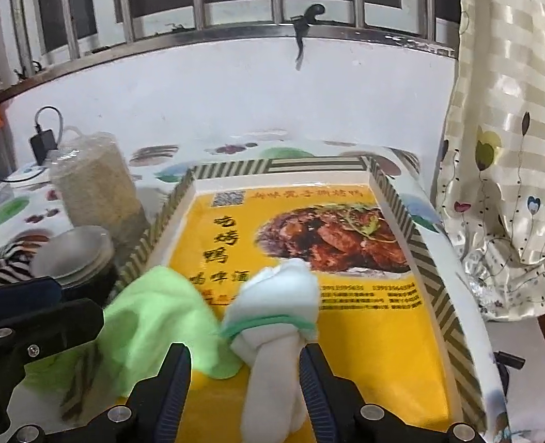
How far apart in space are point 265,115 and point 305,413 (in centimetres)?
52.6

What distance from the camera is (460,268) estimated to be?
27.4cm

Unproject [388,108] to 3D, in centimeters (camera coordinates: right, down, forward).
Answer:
(21.8, -21.7, 54.7)

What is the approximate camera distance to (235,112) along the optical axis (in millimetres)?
574

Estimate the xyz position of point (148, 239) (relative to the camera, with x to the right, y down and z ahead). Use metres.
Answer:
(-0.111, 0.014, 0.271)

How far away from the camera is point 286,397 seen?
14.1 cm

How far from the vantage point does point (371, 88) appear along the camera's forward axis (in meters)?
0.532

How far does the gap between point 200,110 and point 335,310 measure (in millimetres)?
484

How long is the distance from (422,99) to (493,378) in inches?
20.14

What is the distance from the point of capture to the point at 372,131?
572mm

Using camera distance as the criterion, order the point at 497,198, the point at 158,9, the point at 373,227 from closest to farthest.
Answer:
the point at 373,227 < the point at 497,198 < the point at 158,9

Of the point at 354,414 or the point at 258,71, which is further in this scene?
the point at 258,71

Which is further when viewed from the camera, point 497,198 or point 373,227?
point 497,198

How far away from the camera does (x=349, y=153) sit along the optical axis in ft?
1.618

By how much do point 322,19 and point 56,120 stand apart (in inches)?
23.50

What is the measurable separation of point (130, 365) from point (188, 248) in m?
0.155

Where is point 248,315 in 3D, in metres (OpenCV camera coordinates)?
(-0.014, 0.054, 0.179)

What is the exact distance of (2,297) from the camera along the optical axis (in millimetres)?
110

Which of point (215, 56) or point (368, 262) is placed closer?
point (368, 262)

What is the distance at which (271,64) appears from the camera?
0.524m

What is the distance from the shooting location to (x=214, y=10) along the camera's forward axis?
53.1 cm

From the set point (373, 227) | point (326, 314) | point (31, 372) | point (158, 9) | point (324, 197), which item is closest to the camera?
point (31, 372)

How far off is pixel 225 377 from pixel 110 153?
21.1 centimetres
